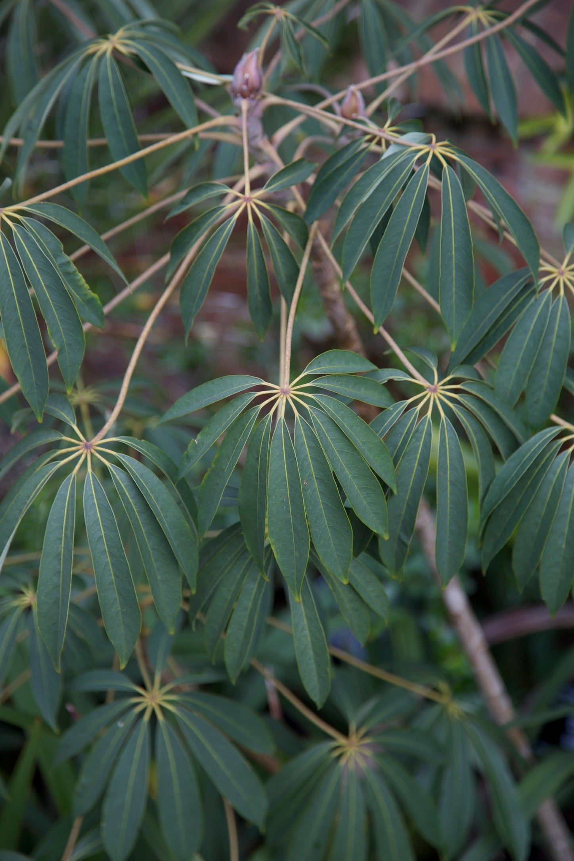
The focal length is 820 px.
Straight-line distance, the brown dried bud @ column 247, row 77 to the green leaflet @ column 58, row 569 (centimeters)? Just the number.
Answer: 35.8
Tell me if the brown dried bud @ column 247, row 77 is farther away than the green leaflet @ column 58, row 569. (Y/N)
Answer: Y
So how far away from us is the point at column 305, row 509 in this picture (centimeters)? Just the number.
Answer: 46.8
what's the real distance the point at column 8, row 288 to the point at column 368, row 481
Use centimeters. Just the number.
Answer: 23.5
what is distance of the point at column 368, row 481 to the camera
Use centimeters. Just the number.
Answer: 46.2
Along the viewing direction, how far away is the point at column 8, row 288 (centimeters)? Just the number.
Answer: 47.7
